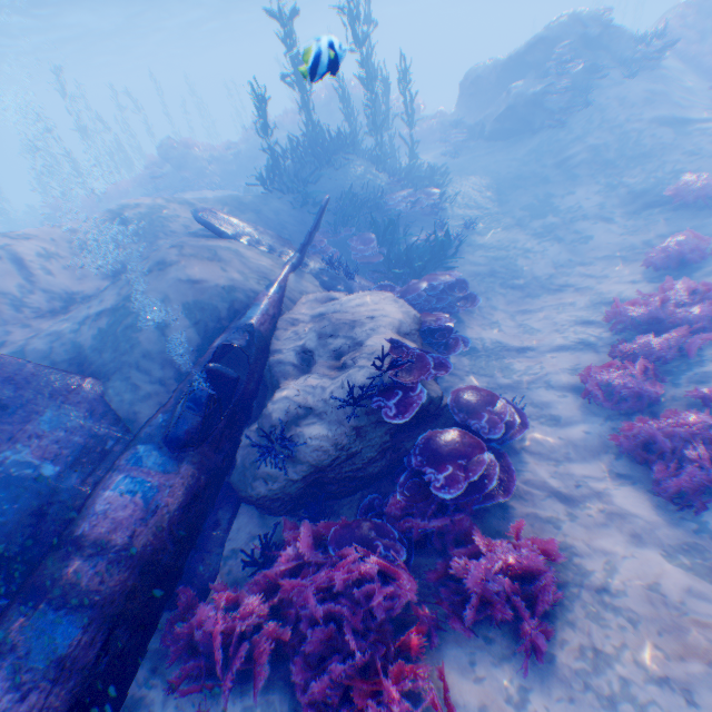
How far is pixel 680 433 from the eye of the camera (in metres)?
5.30

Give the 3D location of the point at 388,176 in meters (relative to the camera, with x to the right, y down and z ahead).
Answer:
(1.32, -7.24, 14.34)

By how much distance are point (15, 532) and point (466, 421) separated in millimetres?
6236

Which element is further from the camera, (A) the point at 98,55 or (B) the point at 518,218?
(A) the point at 98,55

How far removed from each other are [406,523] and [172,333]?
5.03m

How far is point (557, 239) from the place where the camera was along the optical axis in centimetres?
1169

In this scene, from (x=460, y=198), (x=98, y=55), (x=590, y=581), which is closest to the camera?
(x=590, y=581)

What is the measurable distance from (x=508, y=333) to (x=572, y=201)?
264 inches

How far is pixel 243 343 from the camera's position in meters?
5.79

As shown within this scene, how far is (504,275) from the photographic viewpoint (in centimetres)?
1113

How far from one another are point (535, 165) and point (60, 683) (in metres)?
17.9

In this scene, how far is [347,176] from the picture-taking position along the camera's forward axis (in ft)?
43.6

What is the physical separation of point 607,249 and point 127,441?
43.4ft

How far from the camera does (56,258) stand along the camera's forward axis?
8.72 m

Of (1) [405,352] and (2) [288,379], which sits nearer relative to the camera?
(1) [405,352]

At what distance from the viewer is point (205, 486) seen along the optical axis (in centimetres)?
467

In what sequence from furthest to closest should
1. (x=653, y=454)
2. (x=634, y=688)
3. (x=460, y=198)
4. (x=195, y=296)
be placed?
(x=460, y=198)
(x=195, y=296)
(x=653, y=454)
(x=634, y=688)

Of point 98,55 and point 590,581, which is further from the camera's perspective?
point 98,55

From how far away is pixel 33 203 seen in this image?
151 feet

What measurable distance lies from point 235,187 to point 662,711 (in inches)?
952

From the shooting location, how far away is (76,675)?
10.3 feet

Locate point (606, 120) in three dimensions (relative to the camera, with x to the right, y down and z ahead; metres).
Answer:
(9.45, -8.87, 13.41)

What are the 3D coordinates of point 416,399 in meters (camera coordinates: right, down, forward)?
(0.84, 0.61, 4.93)
